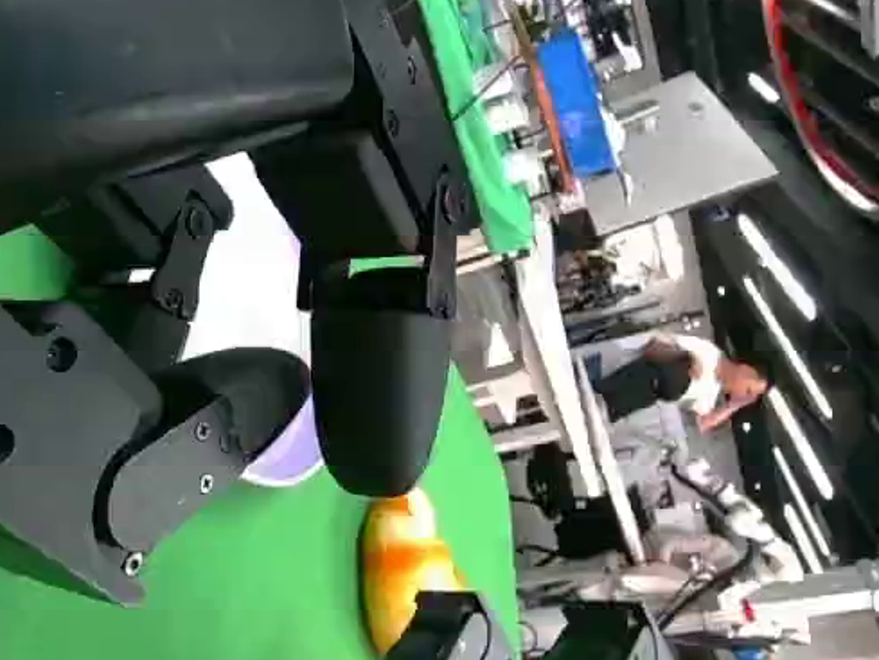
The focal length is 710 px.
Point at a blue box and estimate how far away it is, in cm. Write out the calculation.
Pixel: (574, 105)
Edge pixels: (554, 30), (598, 175)
Span in pixels = √((598 - 554)² + (175 - 30)²) = 152 px
Physical span ≈ 25.1 cm
Distance from the camera = focal length × physical span / span in pixels = 710 × 25.1 / 152 = 117.2 cm
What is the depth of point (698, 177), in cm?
143.4
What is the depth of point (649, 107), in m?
1.677
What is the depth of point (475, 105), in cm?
108.1
